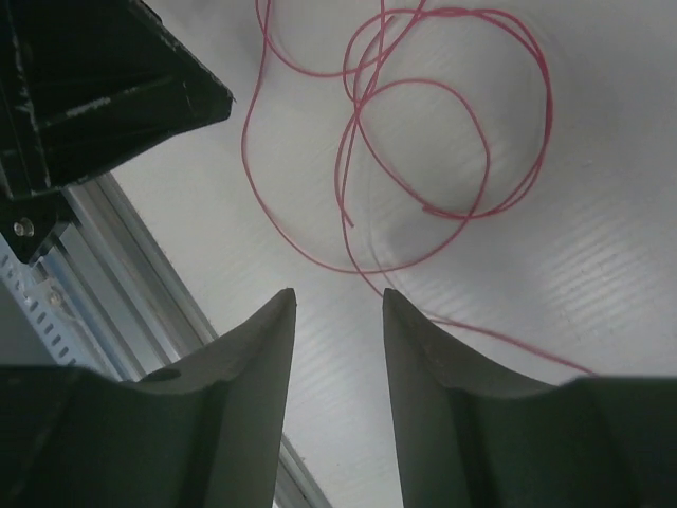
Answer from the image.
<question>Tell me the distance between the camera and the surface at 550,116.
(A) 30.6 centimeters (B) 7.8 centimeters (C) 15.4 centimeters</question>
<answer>C</answer>
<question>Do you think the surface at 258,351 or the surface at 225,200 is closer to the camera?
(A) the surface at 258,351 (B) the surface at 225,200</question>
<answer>A</answer>
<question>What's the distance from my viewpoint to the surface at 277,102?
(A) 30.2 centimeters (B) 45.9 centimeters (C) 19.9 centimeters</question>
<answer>C</answer>
